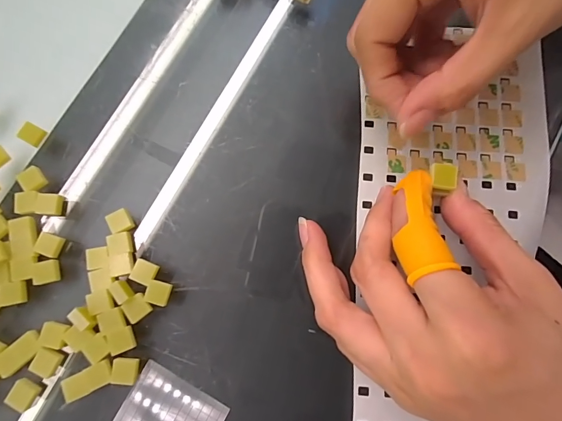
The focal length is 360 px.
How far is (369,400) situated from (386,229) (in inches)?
3.10

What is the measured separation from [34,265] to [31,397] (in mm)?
59

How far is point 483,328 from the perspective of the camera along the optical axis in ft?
0.389

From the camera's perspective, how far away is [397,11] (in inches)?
5.43

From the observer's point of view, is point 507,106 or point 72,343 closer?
point 72,343

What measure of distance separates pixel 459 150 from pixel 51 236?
8.34 inches

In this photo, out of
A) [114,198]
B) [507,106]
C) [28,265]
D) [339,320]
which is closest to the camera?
[339,320]

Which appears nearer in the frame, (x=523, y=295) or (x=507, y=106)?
(x=523, y=295)

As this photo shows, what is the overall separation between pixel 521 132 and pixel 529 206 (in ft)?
0.128

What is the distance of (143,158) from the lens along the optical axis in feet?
3.116

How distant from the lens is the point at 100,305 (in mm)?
166

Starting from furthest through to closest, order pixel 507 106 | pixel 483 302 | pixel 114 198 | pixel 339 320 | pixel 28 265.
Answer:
1. pixel 114 198
2. pixel 507 106
3. pixel 28 265
4. pixel 339 320
5. pixel 483 302

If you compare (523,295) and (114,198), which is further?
(114,198)

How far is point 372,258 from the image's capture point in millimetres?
149

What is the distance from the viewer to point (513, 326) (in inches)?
4.80

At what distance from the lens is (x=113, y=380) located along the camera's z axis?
0.522 feet

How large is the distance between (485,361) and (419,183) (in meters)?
0.073

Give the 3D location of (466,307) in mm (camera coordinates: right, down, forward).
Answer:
(62, 33, 123)

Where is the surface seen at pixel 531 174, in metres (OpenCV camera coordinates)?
(0.127, -0.018, 0.185)

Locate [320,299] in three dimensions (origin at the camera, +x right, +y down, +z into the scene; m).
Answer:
(0.017, 0.037, 0.152)

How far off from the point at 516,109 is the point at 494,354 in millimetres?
138

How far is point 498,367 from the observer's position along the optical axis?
116 mm

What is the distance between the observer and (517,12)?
0.130 meters
